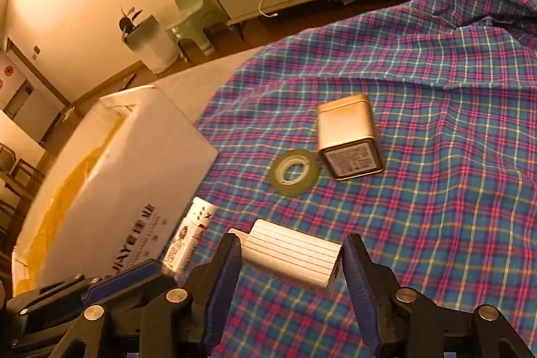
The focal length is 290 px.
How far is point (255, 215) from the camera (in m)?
0.26
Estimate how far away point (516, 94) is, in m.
0.19
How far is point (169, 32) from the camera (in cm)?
178.1
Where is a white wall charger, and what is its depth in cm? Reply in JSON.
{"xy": [293, 258], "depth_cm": 11.6}
